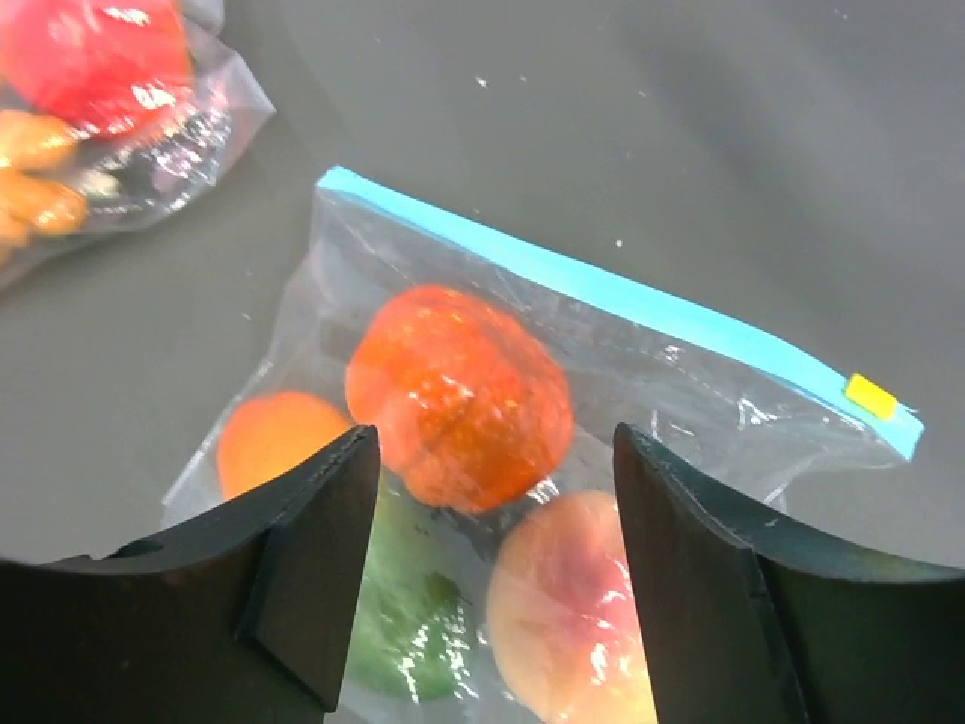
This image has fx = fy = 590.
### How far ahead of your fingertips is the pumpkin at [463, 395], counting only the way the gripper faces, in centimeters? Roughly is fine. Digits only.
2

